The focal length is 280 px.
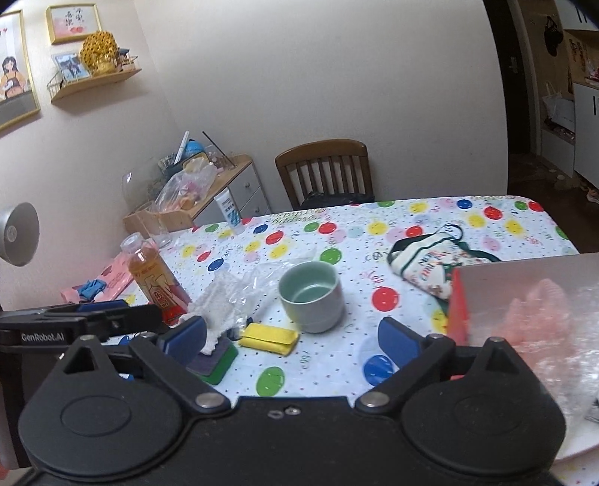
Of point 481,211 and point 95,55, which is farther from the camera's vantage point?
point 95,55

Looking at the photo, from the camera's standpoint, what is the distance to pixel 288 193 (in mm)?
1395

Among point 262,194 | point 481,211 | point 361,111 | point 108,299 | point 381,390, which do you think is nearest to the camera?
point 381,390

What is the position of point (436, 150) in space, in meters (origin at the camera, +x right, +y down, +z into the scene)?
(0.663, -0.488, 1.108)

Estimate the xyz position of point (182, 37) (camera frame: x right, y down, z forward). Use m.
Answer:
(-0.561, -1.099, 1.002)

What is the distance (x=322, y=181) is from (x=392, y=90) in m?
0.563

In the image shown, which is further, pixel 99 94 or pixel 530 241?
pixel 99 94

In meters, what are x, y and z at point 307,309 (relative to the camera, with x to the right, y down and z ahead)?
(0.017, 0.070, 0.356)

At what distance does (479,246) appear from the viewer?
0.422 m

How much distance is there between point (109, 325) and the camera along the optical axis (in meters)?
0.157

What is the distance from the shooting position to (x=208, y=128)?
1.296 metres

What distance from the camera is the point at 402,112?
1053mm

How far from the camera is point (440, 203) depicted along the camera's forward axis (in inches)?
22.26

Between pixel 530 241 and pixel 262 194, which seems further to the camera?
pixel 262 194

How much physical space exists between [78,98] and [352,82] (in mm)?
1161

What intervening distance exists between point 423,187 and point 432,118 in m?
0.345

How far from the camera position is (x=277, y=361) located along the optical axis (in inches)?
14.70

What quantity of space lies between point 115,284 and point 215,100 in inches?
39.29

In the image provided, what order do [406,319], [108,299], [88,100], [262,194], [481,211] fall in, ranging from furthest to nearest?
[262,194] → [88,100] → [108,299] → [481,211] → [406,319]

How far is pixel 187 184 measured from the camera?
962mm

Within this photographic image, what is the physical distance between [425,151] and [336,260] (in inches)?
37.21

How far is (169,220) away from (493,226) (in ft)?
3.074

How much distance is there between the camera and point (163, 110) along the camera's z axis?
1203mm
